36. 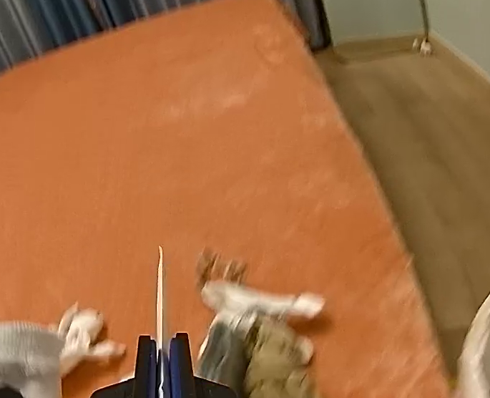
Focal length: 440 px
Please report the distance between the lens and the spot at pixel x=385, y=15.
192.3 cm or so.
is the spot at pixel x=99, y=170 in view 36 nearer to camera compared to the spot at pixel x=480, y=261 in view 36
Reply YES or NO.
YES.
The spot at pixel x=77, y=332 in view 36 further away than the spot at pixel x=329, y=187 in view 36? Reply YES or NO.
NO.
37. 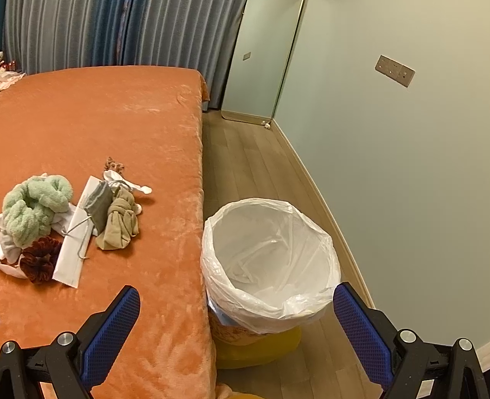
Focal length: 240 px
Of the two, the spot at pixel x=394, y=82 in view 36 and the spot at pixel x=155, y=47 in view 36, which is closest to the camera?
Pretty sure it's the spot at pixel x=155, y=47 in view 36.
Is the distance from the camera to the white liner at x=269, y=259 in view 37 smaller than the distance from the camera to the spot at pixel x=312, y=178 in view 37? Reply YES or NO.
YES.
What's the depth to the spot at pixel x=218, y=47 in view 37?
I'd estimate 169.9 cm.
